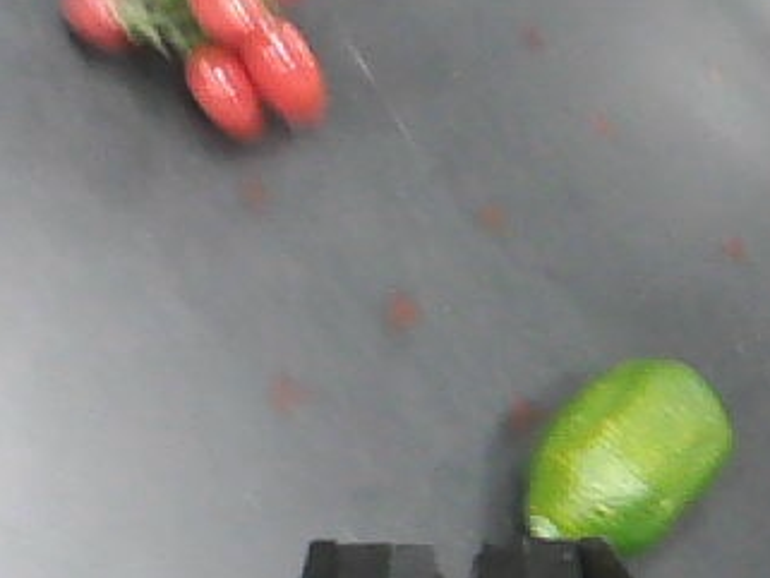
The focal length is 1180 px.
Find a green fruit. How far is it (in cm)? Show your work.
Pixel: (636, 447)
Endpoints: (562, 408), (681, 512)
Size in the image = √((681 − 562)² + (512 − 408)²) = 158 px
Real size ≈ 4.9 cm
Depth = focal length × real size ÷ size in the image = 1180 × 4.9 ÷ 158 = 36.6 cm
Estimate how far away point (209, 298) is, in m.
0.385
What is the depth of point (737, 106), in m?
0.540
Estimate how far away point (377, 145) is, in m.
0.442
